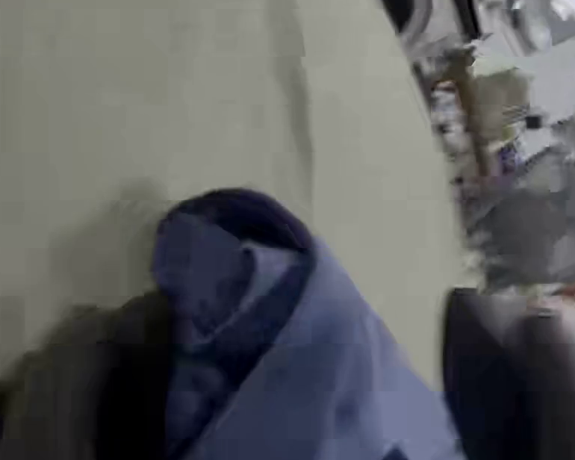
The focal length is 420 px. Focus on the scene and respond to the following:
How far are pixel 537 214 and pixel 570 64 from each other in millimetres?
6216

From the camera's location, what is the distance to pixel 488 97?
1.614 m

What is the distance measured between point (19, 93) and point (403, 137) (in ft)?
1.960

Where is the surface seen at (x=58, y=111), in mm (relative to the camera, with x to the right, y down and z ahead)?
(-55, -25, 90)

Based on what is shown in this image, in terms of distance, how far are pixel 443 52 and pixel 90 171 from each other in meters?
1.575

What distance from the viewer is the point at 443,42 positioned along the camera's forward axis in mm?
1350

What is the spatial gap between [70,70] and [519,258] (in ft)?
5.163

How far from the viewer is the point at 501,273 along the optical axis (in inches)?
57.34

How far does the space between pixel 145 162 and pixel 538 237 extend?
60.39 inches

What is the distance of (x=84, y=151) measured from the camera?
3.82 inches

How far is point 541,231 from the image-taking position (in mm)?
1339

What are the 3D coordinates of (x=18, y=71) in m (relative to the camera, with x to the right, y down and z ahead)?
(-0.061, -0.031, 0.079)

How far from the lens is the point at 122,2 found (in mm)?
113

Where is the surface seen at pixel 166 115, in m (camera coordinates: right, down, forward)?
(-0.039, -0.035, 0.129)

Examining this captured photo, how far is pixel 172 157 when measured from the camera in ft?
0.426

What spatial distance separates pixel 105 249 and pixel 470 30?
1551mm

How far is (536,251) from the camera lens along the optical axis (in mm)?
1352

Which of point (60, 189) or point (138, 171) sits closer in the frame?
point (60, 189)

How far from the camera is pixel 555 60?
18.802ft
